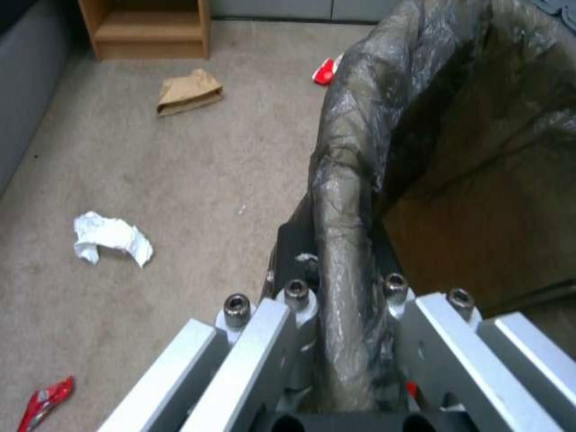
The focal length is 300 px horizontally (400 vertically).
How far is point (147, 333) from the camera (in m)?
0.506
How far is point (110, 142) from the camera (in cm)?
79.7
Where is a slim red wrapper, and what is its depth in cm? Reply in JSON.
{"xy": [46, 398], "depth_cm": 44.9}
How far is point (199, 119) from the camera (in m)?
0.870
